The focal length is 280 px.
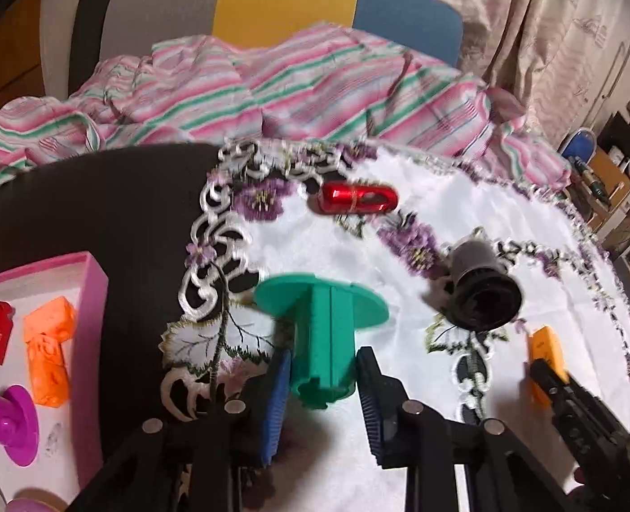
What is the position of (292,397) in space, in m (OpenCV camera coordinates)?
(-0.012, 0.073, 0.131)

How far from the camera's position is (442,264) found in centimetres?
22.3

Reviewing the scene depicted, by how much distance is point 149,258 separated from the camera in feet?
0.584

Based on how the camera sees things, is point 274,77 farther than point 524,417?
Yes

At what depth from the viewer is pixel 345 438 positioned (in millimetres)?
122

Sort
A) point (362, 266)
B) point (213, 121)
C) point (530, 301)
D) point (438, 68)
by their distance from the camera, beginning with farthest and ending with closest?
point (438, 68), point (213, 121), point (530, 301), point (362, 266)

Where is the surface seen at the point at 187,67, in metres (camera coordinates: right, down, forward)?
(-0.271, -0.409, 0.440)

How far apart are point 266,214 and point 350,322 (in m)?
0.121

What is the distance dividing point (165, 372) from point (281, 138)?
40.5 centimetres

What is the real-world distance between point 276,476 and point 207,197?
0.210 metres

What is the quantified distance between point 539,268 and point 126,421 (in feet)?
1.394

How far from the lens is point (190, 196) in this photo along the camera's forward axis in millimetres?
225

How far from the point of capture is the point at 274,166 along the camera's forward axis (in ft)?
0.848

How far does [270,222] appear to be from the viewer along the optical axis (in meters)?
0.209

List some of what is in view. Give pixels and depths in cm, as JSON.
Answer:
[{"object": "pink tray", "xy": [91, 309], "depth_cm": 12.1}, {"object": "red metallic capsule", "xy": [356, 198], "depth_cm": 22.0}, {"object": "black cylindrical filter", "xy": [482, 289], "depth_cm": 16.2}]

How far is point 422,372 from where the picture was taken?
0.156 m

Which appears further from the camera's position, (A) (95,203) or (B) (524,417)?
(A) (95,203)

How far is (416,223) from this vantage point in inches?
9.78
